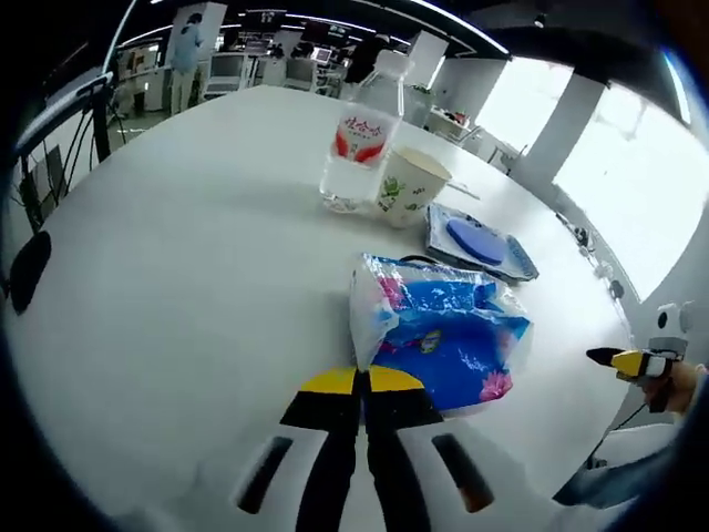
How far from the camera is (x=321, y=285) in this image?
185 millimetres

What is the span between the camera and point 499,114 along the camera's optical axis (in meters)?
2.918

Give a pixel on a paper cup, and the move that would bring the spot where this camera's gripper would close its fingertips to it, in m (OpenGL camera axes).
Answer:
[407, 183], offset (0.049, 0.133, -0.105)

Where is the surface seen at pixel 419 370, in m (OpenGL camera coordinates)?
(0.035, -0.065, -0.128)

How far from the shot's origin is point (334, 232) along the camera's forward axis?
23.2 cm

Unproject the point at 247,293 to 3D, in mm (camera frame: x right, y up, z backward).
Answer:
(-84, -22, -156)

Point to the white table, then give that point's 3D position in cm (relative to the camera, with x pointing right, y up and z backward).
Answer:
(199, 244), at (-13.9, 1.6, -16.6)

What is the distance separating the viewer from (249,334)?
0.138 m

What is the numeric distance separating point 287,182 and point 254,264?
0.135 metres

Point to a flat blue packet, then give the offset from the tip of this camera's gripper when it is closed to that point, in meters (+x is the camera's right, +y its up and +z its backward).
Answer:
(479, 242), offset (0.171, 0.081, -0.182)

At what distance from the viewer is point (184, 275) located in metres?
0.142

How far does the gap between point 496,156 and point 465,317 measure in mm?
3408

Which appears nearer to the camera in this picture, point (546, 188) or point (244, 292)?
point (244, 292)

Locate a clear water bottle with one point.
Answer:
(360, 133)

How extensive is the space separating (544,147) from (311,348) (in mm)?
3331

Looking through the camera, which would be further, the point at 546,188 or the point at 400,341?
the point at 546,188

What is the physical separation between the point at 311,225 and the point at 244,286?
0.317 ft

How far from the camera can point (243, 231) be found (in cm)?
19.3

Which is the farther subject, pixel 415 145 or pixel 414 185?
pixel 415 145

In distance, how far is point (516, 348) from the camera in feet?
0.473

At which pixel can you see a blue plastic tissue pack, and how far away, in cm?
(448, 338), 13.7 cm

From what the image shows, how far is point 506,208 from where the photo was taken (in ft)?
1.808
